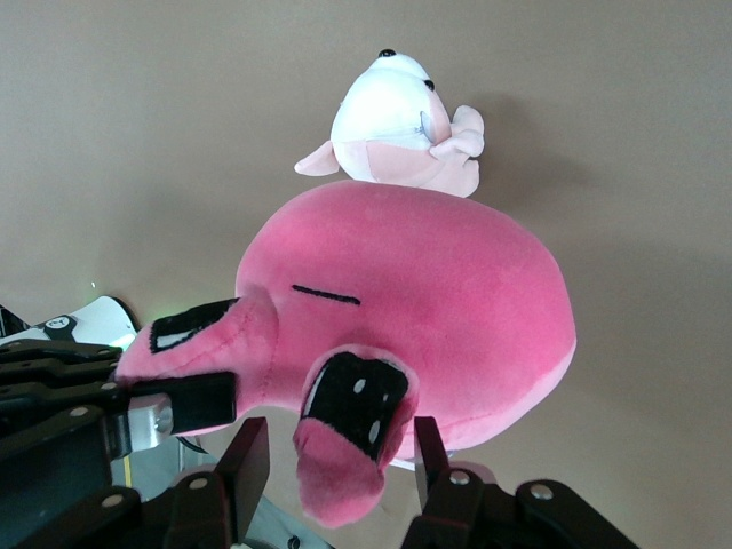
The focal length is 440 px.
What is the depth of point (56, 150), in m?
0.895
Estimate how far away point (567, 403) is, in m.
0.512
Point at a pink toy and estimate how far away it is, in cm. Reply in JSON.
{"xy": [392, 303], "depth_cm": 18.2}
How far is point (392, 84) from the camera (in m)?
0.349
